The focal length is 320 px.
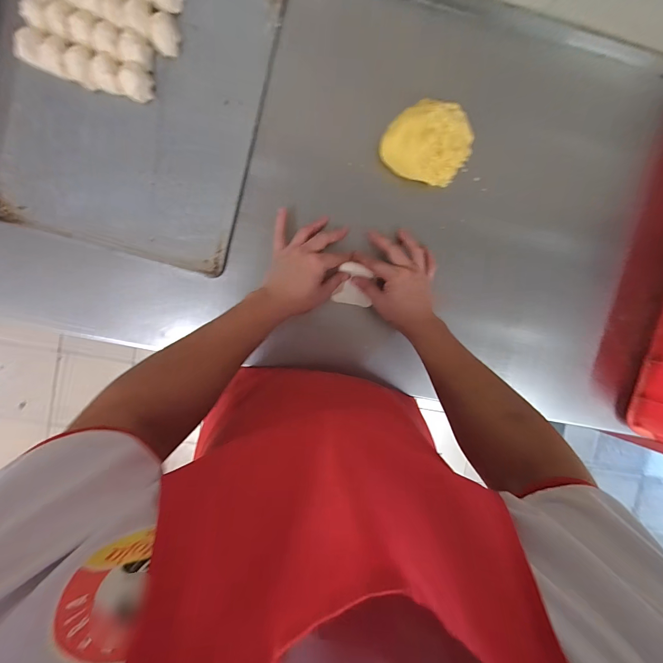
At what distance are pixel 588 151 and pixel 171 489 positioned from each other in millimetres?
893

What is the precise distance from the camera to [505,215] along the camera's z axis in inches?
28.29

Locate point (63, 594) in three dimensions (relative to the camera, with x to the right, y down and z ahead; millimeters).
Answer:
(-121, 118, 145)

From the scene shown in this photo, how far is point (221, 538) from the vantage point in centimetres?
16.5

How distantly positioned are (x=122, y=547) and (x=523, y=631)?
204mm

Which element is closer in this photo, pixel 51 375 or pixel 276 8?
pixel 276 8

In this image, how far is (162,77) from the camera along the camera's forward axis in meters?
0.476

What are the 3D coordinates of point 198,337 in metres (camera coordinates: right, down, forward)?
(-0.149, 0.007, 0.359)

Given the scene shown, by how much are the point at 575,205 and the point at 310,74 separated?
580mm

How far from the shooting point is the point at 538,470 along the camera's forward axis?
11.93 inches

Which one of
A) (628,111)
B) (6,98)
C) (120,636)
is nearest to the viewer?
(120,636)

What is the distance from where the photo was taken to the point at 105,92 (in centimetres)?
46.6

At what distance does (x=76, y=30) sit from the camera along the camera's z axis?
0.445 m

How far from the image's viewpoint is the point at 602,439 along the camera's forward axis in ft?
5.379

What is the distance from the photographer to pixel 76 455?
215 millimetres

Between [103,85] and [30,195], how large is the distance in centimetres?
19.1

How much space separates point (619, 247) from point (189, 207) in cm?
76.1

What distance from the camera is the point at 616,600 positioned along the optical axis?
176mm

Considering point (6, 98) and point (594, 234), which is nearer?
point (6, 98)

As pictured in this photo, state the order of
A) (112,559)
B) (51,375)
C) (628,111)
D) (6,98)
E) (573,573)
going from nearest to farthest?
1. (112,559)
2. (573,573)
3. (6,98)
4. (628,111)
5. (51,375)

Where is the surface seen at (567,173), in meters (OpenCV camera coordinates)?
(0.495, -0.332, 0.675)

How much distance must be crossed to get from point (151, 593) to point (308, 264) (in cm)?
36.7

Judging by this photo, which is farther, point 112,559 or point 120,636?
point 112,559
